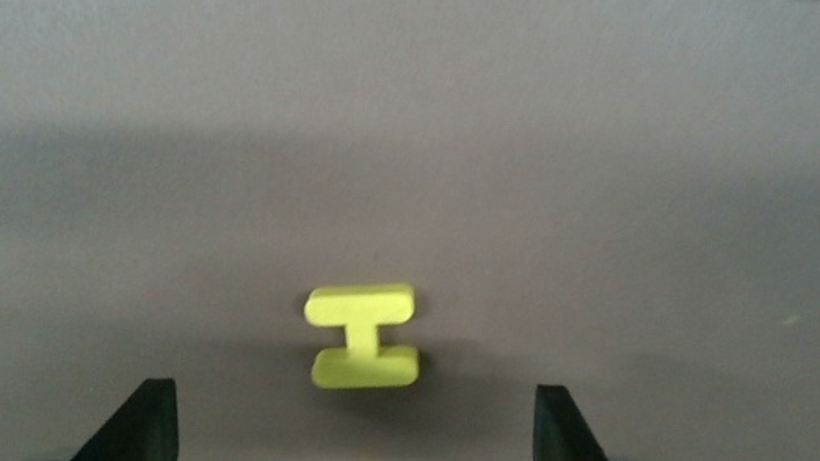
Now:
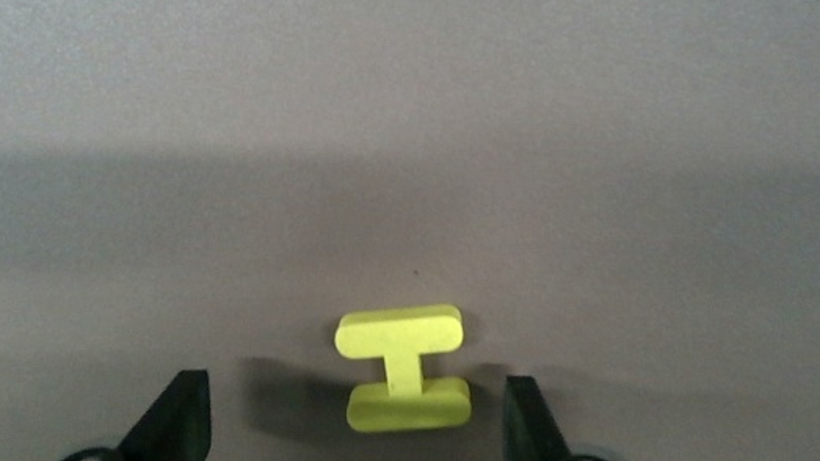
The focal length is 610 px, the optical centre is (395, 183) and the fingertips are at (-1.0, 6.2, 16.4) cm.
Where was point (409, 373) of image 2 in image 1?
[367, 340]
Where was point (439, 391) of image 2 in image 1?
[392, 356]
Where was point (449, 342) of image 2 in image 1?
[401, 315]
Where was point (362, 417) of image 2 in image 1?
[326, 376]
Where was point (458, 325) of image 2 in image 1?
[410, 301]
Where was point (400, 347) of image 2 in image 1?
[360, 318]
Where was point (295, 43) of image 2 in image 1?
[287, 38]
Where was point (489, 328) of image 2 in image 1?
[438, 305]
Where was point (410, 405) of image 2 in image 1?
[366, 367]
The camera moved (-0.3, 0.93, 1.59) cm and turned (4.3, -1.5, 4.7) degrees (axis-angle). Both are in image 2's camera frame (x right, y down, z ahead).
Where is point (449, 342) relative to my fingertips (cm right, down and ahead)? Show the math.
In image 1: (401, 315)
Lens distortion: small
Corrected for the turn = (401, 315) rotated by (-4.3, 1.5, -4.7) degrees = (430, 362)
Disparity in y = 362 - 342 = 20 px
Pixels from centre = 362 - 183 = 179 px
Depth = (focal length * move down - pixels from centre * move ahead) / disparity = (610 * 0.93 - 179 * 1.59) / 20 = (567.3 - 284.61) / 20 = 282.69 / 20 = 14.1 cm
Right of the camera = (x - centre x) * depth / focal length = (449 - 395) * 14.1 / 610 = 1.2 cm
Down from the camera = (y - centre y) * depth / focal length = (342 - 183) * 14.1 / 610 = 3.7 cm
Offset = (right, down, depth) - fingertips = (1.2, 3.7, 14.1) - (-1.0, 6.2, 16.4) = (2.2, -2.5, -2.3) cm
If I closed now, would that point be between the fingertips? no
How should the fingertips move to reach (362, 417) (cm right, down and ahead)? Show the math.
In image 1: (326, 376)
Lens distortion: small, but the point shifts too little to triangulate reliably
Depth by eye ~ 15.3 cm
Right of the camera = (x - centre x) * depth / focal length = (362 - 395) * 15.3 / 610 = -0.8 cm
Down from the camera = (y - centre y) * depth / focal length = (417 - 183) * 15.3 / 610 = 5.9 cm
Offset = (right, down, depth) - fingertips = (-0.8, 5.9, 15.3) - (-1.0, 6.2, 16.4) = (0.2, -0.3, -1.1) cm
If I closed now, would that point be between the fingertips? yes
